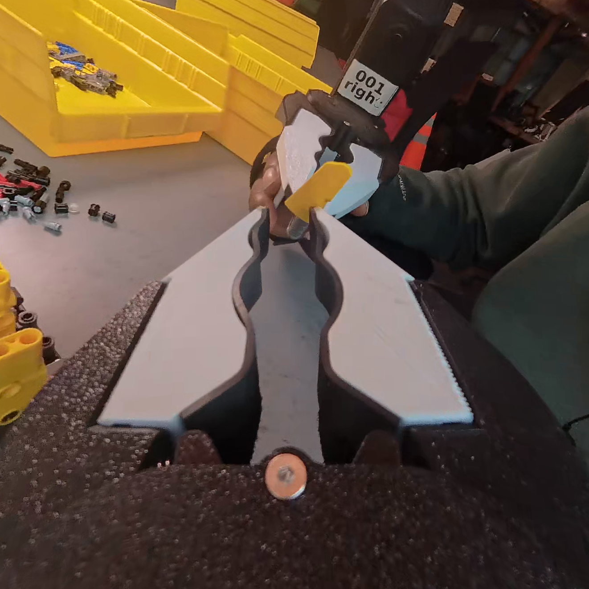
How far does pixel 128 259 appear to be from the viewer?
26.2 centimetres

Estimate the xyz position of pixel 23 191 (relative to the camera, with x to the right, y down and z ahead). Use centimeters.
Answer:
(-20.1, -8.0, 25.9)

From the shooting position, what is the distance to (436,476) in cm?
5.6

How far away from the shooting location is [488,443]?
6.4 centimetres

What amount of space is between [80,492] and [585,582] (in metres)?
0.070

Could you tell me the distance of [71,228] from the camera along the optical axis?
10.20 inches

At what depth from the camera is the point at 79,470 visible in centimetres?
6.0

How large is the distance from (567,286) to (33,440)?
31.6 centimetres

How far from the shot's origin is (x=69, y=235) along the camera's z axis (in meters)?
0.255

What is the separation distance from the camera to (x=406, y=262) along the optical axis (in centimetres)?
40.2

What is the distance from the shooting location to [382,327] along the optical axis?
0.084m

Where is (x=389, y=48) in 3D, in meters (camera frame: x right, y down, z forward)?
(0.066, -0.171, 0.226)

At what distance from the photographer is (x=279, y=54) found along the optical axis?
0.670 meters

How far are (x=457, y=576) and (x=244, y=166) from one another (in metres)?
0.457

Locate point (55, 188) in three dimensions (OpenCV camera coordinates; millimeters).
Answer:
(-193, -89, 281)
